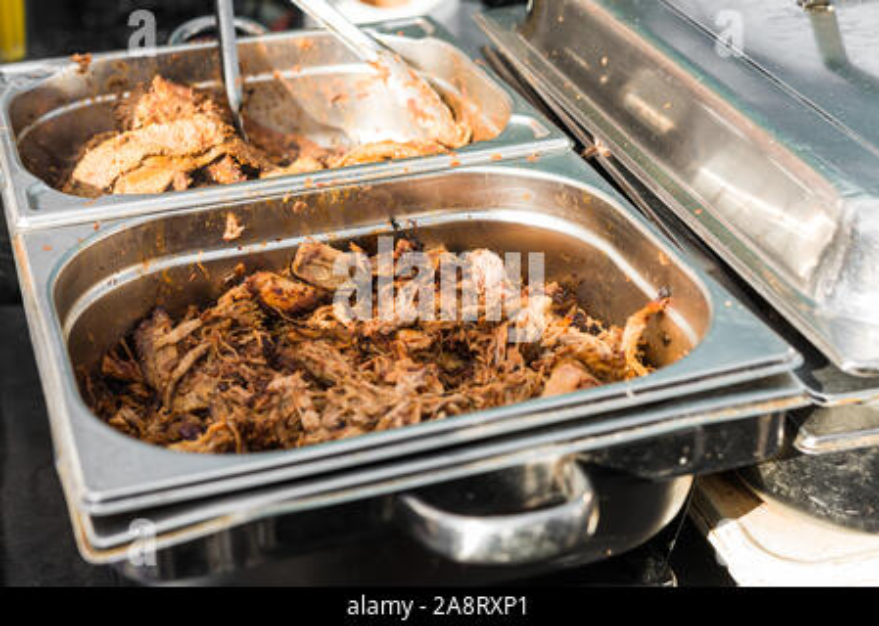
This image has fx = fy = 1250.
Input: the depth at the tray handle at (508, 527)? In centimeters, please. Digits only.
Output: 50
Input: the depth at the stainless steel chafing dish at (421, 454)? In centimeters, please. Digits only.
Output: 52
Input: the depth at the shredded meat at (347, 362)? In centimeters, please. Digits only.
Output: 62
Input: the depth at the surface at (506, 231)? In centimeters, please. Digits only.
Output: 70
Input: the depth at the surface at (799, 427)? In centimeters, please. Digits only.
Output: 59
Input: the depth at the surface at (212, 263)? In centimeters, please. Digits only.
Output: 66
